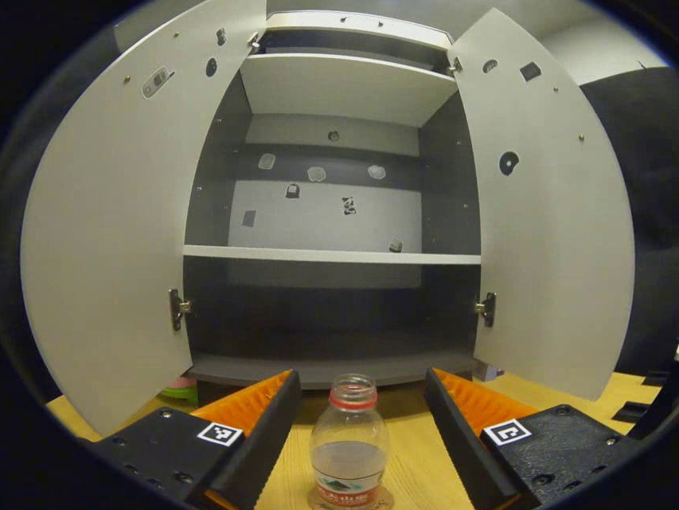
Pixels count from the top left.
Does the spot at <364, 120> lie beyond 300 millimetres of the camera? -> yep
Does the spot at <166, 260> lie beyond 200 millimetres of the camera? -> yep
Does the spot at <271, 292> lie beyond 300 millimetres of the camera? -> yep
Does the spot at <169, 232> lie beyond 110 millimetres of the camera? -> yep
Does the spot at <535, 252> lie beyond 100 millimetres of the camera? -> yep
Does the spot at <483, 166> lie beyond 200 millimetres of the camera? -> yep
